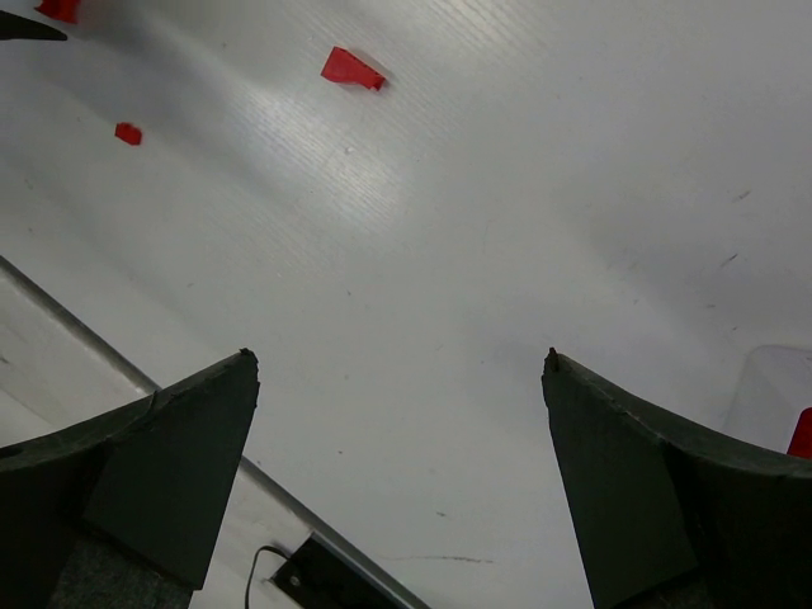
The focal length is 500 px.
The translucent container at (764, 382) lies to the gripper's right.
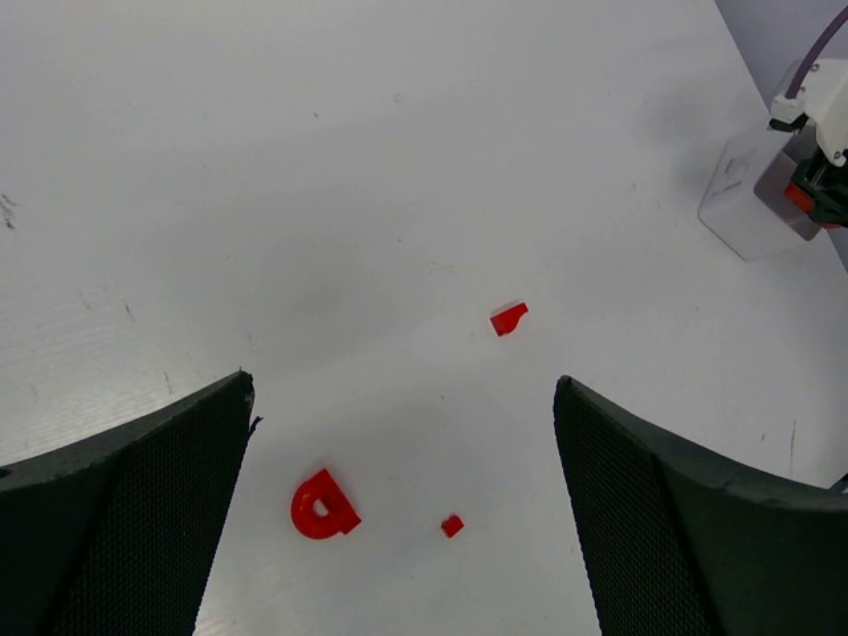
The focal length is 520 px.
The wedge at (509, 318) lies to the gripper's right.
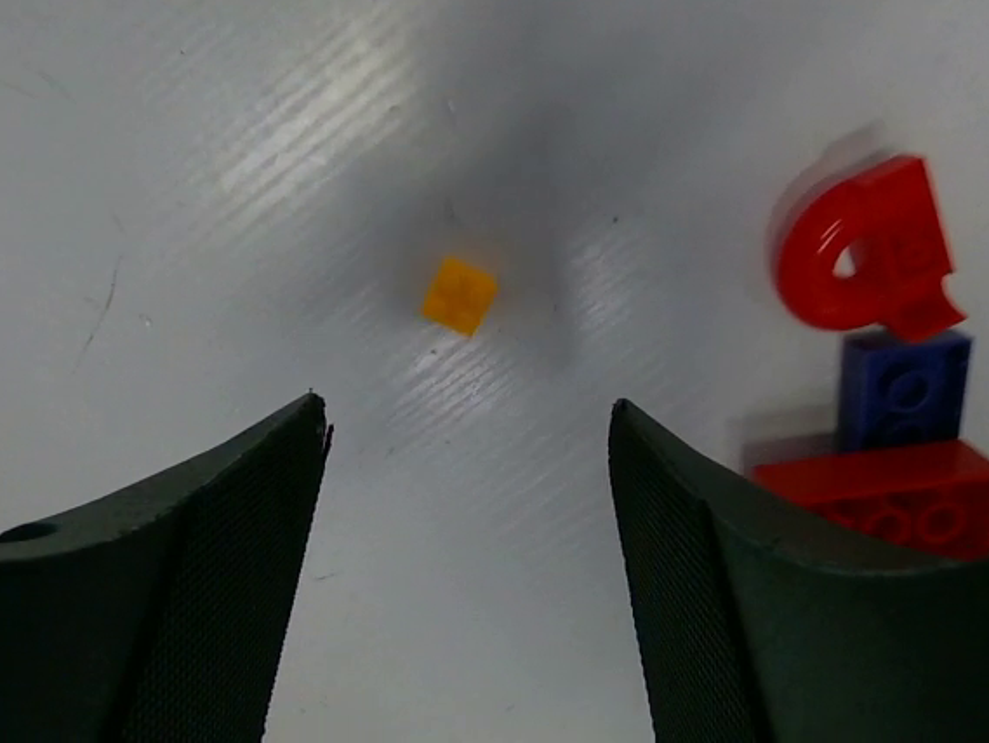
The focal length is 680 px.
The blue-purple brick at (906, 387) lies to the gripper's right.
